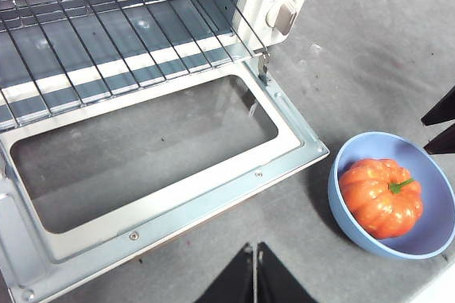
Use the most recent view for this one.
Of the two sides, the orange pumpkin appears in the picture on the right.
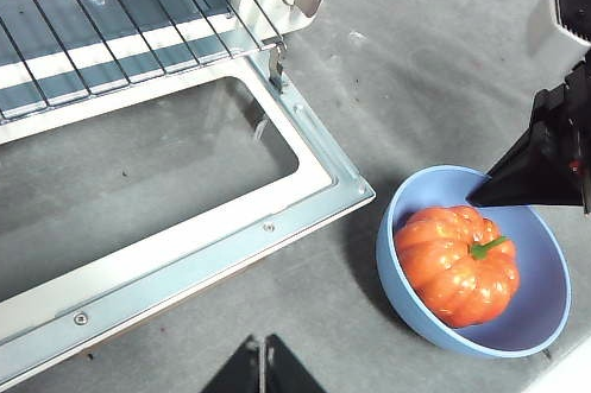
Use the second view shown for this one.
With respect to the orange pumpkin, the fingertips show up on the left side of the frame.
